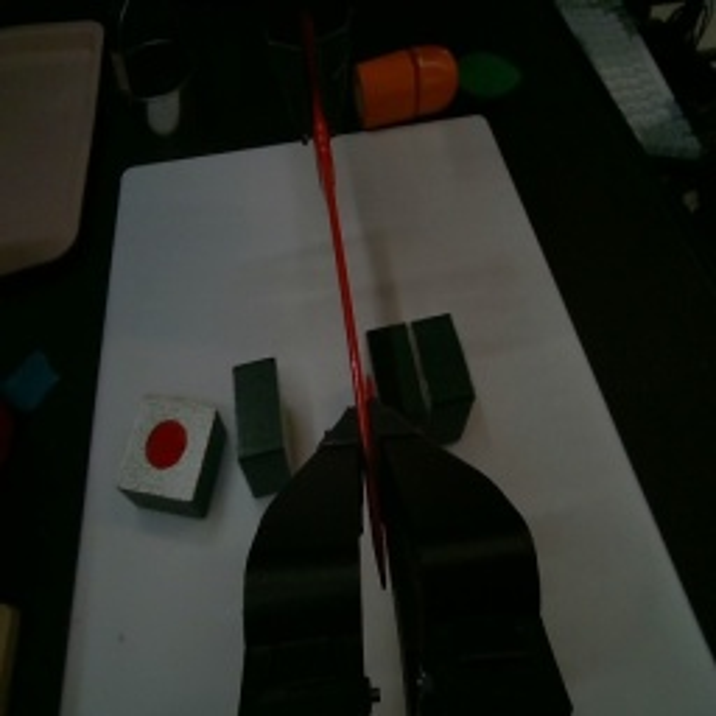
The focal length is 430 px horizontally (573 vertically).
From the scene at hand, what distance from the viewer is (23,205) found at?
0.964 feet

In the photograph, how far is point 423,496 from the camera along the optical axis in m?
0.09

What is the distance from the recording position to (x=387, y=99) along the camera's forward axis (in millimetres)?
316

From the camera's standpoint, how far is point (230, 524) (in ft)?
0.66

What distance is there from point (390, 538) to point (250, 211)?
223 millimetres

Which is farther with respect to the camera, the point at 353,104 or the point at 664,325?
the point at 353,104

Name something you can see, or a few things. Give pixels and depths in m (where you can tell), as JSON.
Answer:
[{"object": "dark block", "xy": [258, 420], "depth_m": 0.186}, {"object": "knife", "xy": [342, 281]}]

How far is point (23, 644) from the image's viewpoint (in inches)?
7.07

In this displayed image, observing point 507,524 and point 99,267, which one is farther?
point 99,267

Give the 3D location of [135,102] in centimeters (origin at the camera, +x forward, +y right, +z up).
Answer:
(30.7, -16.1, 13.8)

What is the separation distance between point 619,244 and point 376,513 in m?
0.24

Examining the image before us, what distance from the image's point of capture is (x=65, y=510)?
204mm

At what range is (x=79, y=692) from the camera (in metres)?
0.17

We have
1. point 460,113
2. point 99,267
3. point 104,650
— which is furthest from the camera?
point 460,113

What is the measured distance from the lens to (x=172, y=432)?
7.73 inches

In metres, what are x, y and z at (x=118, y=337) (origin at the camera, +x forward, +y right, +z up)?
(0.247, -0.139, 0.010)

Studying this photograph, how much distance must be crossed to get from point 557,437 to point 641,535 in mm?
48

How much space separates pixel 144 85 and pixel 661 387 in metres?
0.36
